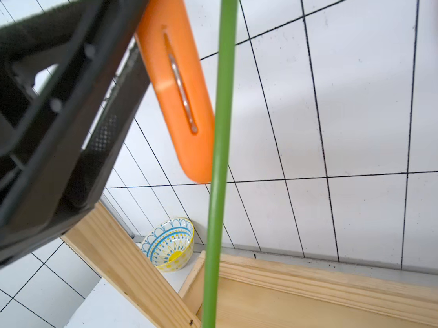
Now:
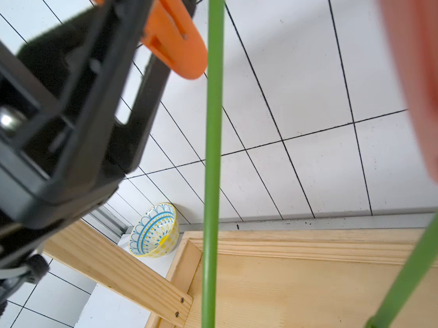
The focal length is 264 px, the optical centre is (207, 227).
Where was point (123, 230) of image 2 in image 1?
[131, 238]
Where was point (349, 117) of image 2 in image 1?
[404, 167]
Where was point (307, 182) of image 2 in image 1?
[342, 224]
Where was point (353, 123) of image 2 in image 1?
[406, 173]
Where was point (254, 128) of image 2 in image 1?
[301, 160]
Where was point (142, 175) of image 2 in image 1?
[166, 185]
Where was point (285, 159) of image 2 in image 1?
[325, 196]
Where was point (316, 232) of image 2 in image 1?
[350, 277]
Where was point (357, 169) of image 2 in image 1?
[398, 221]
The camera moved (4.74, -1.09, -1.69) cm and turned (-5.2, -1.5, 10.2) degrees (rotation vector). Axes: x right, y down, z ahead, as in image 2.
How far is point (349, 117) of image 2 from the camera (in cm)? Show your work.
Match in image 1: (404, 167)
Lens distortion: small, but non-square pixels can throw off triangulation
Depth ≈ 29.2 cm
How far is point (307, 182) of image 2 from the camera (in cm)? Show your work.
Match in image 1: (342, 224)
Lens distortion: small
Without the rotation = (342, 224) rotated by (5.2, 1.5, -10.2) degrees = (347, 175)
Disparity in x = 347 - 307 = 40 px
Pixels from centre = 347 - 207 = 140 px
Depth = (focal length × move right - pixels from centre × move ahead) / disparity = (264 × 4.74 - 140 × (-1.69)) / 40 = (1251.36 - (-236.6)) / 40 = 1487.96 / 40 = 37.2 cm
